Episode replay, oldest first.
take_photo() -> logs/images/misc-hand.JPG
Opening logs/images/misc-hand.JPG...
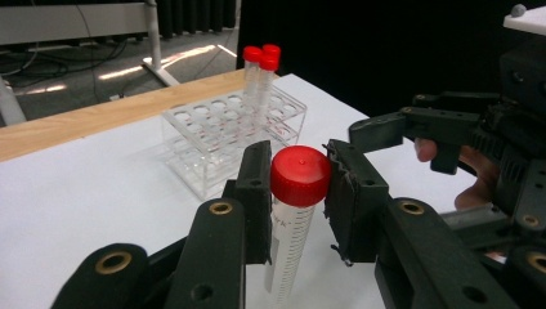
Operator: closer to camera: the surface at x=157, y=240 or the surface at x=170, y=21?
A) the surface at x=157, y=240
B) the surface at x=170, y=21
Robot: A
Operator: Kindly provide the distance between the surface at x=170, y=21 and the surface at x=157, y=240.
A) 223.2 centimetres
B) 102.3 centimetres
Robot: A
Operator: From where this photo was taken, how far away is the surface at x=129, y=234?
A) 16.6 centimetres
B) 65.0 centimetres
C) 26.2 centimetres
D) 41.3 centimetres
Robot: C
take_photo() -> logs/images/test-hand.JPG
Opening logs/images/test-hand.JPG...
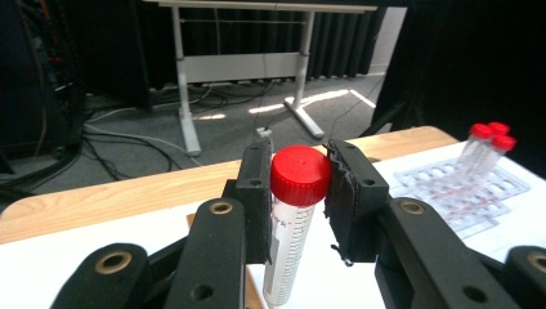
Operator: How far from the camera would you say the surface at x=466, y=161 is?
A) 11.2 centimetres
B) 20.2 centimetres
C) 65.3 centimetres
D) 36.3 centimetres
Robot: D
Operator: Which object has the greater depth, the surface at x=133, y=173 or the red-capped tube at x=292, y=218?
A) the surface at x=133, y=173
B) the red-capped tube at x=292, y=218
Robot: A
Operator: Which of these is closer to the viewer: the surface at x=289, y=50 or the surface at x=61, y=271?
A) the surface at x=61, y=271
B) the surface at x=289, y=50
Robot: A
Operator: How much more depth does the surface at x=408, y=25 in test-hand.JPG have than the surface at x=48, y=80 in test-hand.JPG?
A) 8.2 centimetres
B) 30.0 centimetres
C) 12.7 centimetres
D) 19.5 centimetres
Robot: D
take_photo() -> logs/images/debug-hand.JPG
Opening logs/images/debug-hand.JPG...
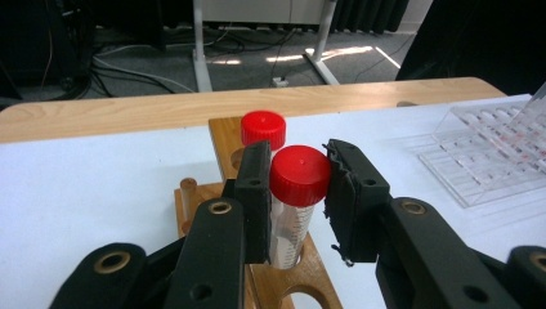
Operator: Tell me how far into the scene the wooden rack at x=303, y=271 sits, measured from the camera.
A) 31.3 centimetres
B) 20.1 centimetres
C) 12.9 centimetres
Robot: C
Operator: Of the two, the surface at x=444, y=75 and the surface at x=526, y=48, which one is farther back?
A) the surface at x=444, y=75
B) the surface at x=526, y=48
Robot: A
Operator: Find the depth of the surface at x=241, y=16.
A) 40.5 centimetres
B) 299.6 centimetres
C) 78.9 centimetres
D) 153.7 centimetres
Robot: D
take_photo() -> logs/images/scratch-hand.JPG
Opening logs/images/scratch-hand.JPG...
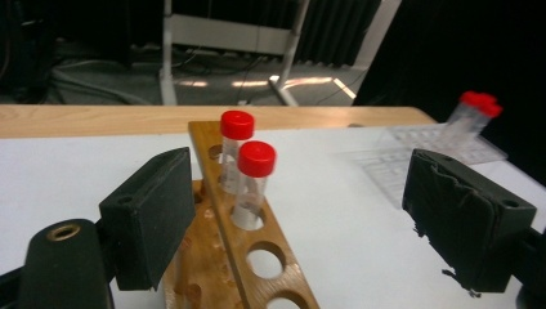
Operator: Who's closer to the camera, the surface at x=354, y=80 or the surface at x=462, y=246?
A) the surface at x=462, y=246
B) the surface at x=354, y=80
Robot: A
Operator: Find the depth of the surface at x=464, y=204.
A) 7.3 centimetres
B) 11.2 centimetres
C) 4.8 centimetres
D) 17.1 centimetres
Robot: A
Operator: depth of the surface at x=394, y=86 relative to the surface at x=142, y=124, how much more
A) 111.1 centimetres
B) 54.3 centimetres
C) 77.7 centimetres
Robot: A
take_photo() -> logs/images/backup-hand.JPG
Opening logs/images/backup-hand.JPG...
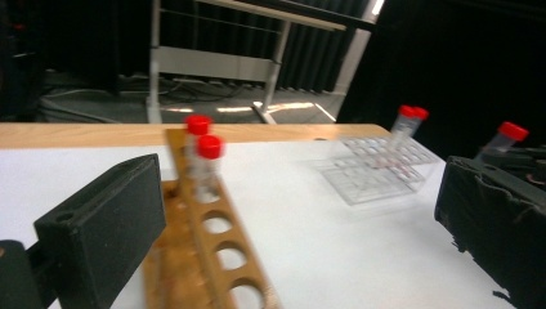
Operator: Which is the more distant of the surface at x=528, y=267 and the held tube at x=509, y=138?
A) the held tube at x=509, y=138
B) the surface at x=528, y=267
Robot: A
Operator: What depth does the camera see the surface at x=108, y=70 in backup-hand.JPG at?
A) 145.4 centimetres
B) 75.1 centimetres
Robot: A
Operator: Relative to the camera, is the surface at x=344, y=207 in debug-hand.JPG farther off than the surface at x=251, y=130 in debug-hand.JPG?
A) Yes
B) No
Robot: B
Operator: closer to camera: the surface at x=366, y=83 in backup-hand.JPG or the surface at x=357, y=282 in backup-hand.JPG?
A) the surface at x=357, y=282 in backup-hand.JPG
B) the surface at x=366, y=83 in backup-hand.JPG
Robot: A
